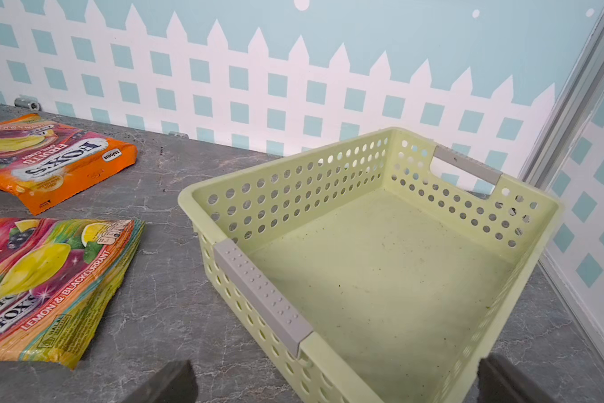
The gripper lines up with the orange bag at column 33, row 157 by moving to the left.
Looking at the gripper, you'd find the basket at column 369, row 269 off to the right in this shot.
